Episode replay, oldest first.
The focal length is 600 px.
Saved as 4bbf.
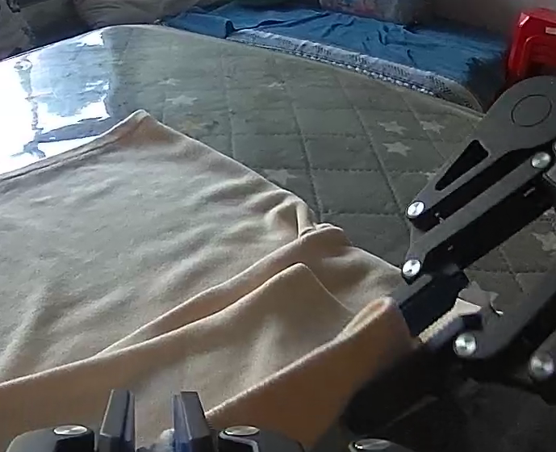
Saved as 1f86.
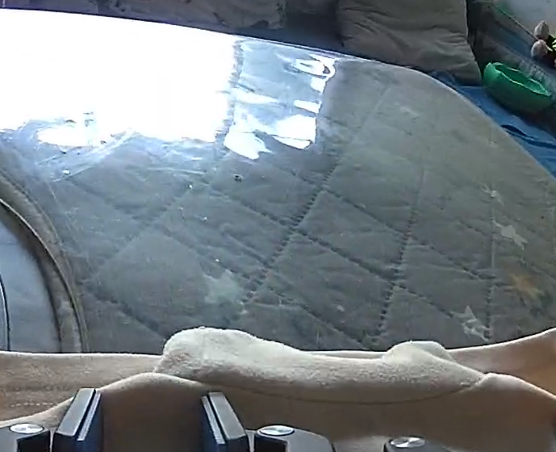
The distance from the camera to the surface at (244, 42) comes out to 51 cm.
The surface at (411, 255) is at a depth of 31 cm.
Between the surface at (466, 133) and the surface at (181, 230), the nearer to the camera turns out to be the surface at (181, 230).
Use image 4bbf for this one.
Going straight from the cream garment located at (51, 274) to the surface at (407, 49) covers 162 cm.
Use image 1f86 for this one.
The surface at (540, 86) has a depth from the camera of 201 cm.
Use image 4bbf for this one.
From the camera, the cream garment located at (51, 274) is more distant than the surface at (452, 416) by 6 cm.
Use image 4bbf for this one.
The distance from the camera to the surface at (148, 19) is 202 cm.
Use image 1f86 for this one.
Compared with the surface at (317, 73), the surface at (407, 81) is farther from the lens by 8 cm.
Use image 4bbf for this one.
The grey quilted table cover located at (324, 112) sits 49 cm from the camera.
